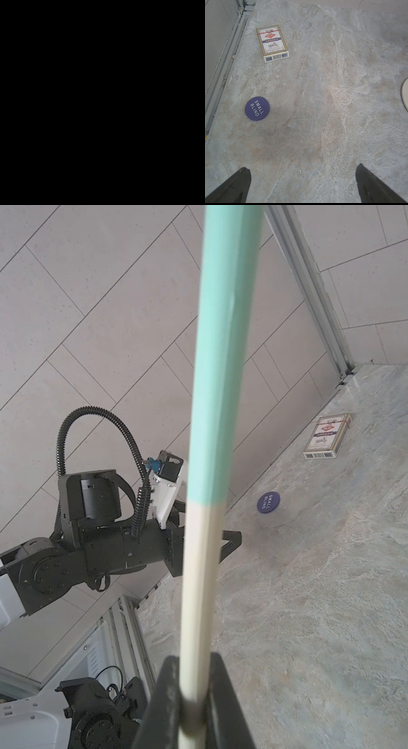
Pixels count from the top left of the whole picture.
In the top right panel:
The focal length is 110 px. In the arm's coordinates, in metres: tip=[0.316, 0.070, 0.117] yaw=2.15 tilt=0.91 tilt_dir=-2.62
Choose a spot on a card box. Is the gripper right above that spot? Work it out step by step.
Card box: at (272, 43)
Where the gripper would land: (300, 166)
Gap right in the image: about -0.069 m
Gap up in the image: about 0.246 m
Image right, in the arm's axes = (cos(yaw), sin(yaw)) = (cos(2.15), sin(2.15)) = (-0.547, 0.837)
Image up, in the arm's axes = (-sin(yaw), cos(yaw)) = (-0.837, -0.547)
Move = gap right * image right + gap up * image up = -0.069 * (-0.547, 0.837) + 0.246 * (-0.837, -0.547) = (-0.168, -0.192) m
Goal = tip + move = (0.316, 0.070) + (-0.168, -0.192) = (0.148, -0.122) m
Distance to move = sqrt((-0.168)^2 + (-0.192)^2) = 0.255 m
Lined up (within 0.02 m)? 0.255 >= 0.02, so no
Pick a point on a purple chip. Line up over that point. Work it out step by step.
Purple chip: at (257, 108)
Where the gripper would land: (300, 166)
Gap right in the image: about -0.086 m
Gap up in the image: about 0.095 m
Image right, in the arm's axes = (cos(yaw), sin(yaw)) = (cos(2.15), sin(2.15)) = (-0.547, 0.837)
Image up, in the arm's axes = (-sin(yaw), cos(yaw)) = (-0.837, -0.547)
Move = gap right * image right + gap up * image up = -0.086 * (-0.547, 0.837) + 0.095 * (-0.837, -0.547) = (-0.032, -0.124) m
Goal = tip + move = (0.316, 0.070) + (-0.032, -0.124) = (0.284, -0.054) m
Distance to move = sqrt((-0.032)^2 + (-0.124)^2) = 0.128 m
Lined up before moving (within 0.02 m)? 0.128 >= 0.02, so no
